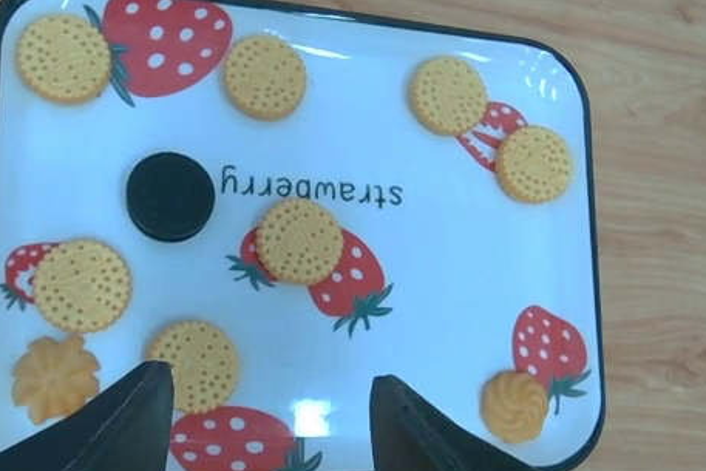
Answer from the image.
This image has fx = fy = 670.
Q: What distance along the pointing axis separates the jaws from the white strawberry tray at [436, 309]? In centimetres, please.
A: 16.6cm more.
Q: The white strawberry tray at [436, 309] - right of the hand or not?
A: yes
